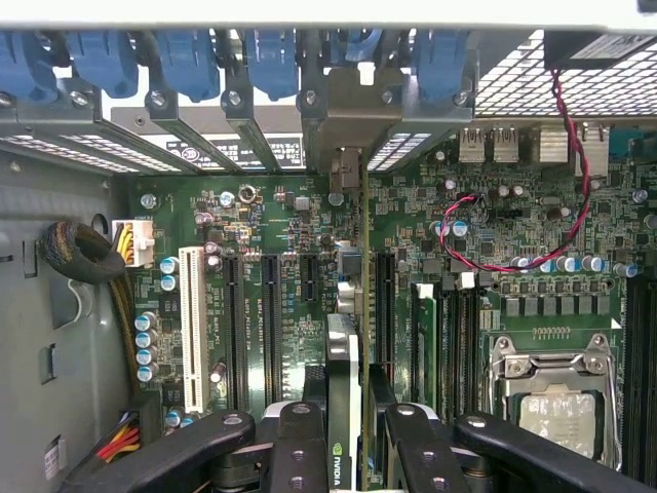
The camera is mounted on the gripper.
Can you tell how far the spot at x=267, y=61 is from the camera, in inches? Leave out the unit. 3.7
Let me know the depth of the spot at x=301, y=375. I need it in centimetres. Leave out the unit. 22.3
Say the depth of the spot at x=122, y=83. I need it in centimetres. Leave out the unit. 9.9
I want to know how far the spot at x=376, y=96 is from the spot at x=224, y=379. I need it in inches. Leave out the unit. 6.7
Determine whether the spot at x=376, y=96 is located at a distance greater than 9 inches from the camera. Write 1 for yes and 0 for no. 0
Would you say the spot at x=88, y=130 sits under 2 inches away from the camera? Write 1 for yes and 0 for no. 0
